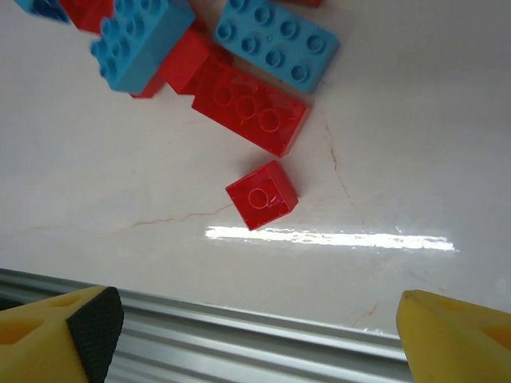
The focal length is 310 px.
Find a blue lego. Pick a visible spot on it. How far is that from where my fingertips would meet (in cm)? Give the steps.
Where the fingertips would meet: pixel (258, 303), depth ≈ 9.4 cm
Blue lego: pixel (142, 31), depth ≈ 16.3 cm
Forward = object depth − fingertip depth = 16.3 − 9.4 = 6.9 cm
Right of the fingertips ≈ -6.0 cm
Down from the fingertips ≈ -11.7 cm
Distance = √(forward² + right² + down²) = √(6.9² + (-6.0)² + (-11.7)²) = 14.8 cm
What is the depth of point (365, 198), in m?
0.19
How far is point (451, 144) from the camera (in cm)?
16.6
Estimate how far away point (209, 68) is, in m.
0.18
